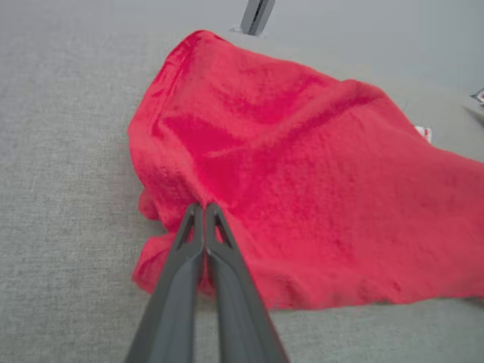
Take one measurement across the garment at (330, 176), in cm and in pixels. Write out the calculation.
Physical size ≈ 17.4 cm
Edge pixels: (330, 76), (330, 307)
Size in pixels = 307 - 76 = 231 px
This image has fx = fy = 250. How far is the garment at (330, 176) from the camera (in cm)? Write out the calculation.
Distance from the camera = focal length × physical size / size in pixels = 250 × 17.4 / 231 = 18.8 cm
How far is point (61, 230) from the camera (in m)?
0.138
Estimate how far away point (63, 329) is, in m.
0.116
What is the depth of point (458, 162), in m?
0.186
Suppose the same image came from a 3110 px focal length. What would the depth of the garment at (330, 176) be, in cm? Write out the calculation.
Distance from the camera = focal length × physical size / size in pixels = 3110 × 17.4 / 231 = 234.3 cm
